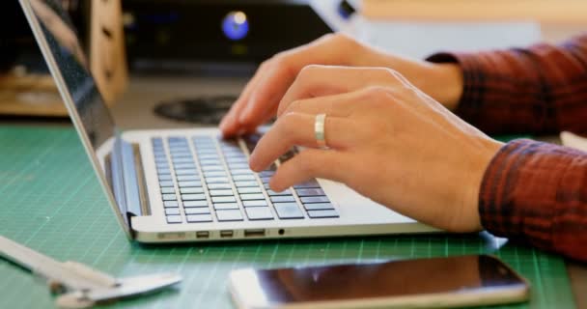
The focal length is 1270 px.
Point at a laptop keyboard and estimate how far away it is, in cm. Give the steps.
Location: (227, 183)
Opposite edges: (155, 164), (337, 212)
Apparent span = √((337 − 155)² + (212 − 164)²) = 188 px
Actual span ≈ 12.8 cm
Distance = focal length × actual span ÷ apparent span = 1270 × 12.8 ÷ 188 = 86.5 cm
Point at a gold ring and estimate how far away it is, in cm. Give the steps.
Location: (320, 130)
Opposite edges: (320, 114), (321, 147)
Apparent span = √((321 − 320)² + (147 − 114)²) = 33 px
Actual span ≈ 2.1 cm
Distance = focal length × actual span ÷ apparent span = 1270 × 2.1 ÷ 33 = 80.8 cm
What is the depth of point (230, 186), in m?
0.871
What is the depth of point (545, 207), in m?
0.783
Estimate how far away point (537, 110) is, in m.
1.069
